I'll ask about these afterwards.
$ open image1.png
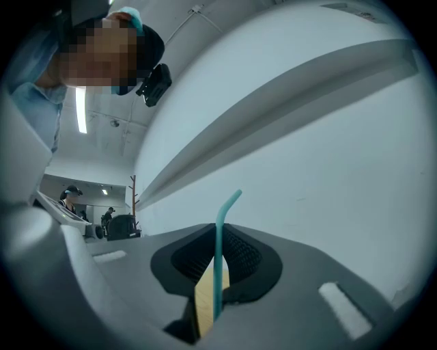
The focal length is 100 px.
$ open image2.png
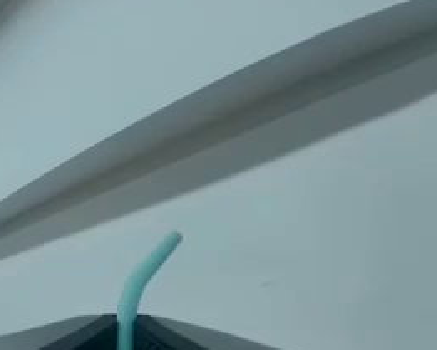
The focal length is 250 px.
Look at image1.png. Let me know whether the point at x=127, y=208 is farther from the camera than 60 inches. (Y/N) Y
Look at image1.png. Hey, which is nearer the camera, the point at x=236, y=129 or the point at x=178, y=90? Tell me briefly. That would be the point at x=236, y=129.
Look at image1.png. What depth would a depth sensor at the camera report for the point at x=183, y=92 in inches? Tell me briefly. Its depth is about 33.0 inches.
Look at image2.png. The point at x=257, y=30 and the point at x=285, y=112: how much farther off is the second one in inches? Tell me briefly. It's 3.9 inches farther away.
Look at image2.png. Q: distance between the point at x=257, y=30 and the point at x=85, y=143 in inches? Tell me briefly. I get 19.3 inches.
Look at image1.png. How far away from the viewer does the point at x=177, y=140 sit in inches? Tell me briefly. 26.4 inches, roughly.
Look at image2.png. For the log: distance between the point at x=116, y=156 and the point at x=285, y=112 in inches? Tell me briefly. I get 18.0 inches.
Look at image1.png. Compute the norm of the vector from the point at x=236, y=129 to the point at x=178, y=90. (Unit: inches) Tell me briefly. Around 41.6 inches.
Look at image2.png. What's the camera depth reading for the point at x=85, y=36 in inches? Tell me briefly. It's about 29.1 inches away.
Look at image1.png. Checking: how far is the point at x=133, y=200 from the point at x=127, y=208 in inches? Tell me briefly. roughly 105.1 inches
